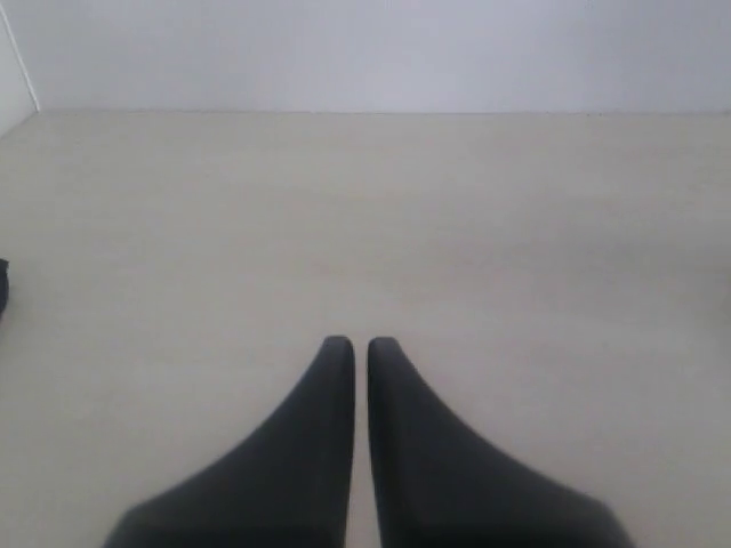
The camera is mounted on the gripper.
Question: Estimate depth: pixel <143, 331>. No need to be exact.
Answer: 353 mm

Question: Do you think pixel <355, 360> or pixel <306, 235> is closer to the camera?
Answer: pixel <355, 360>

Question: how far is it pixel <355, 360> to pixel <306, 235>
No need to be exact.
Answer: 338 mm

